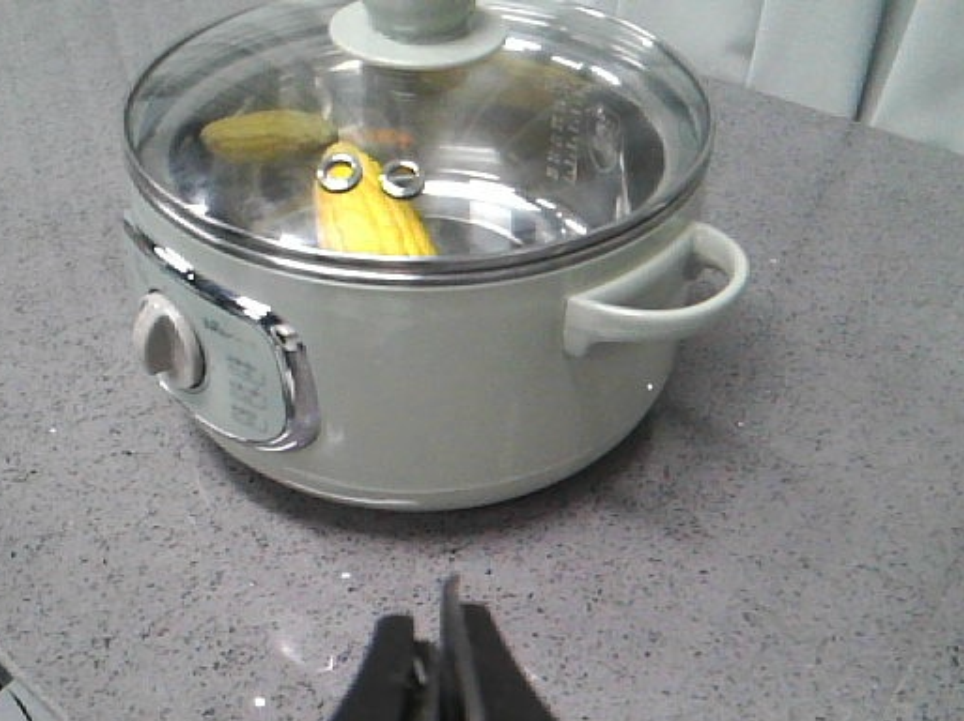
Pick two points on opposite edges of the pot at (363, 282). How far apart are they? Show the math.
Actual span: about 22.5 cm
Opposite edges: (134, 254), (743, 254)
Span in the image = 743 - 134 = 609 px
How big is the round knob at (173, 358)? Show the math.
Actual span: about 3.8 cm
Opposite edges: (144, 299), (189, 390)
Span in the image = sqrt((189 - 144)^2 + (390 - 299)^2) = 102 px
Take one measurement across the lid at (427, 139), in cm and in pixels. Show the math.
Actual span: about 22.7 cm
Opposite edges: (126, 139), (709, 139)
Span in the image = 709 - 126 = 583 px
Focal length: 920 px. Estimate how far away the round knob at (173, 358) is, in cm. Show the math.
Depth = focal length * actual span / span in the image = 920 * 3.8 / 102 = 34.3 cm
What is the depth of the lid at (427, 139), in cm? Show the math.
Depth = focal length * actual span / span in the image = 920 * 22.7 / 583 = 35.8 cm
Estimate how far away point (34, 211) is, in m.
0.58
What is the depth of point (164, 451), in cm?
43.5
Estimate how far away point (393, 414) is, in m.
0.34
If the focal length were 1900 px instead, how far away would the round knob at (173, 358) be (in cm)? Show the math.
Depth = focal length * actual span / span in the image = 1900 * 3.8 / 102 = 70.8 cm
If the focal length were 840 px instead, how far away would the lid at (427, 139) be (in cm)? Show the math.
Depth = focal length * actual span / span in the image = 840 * 22.7 / 583 = 32.7 cm
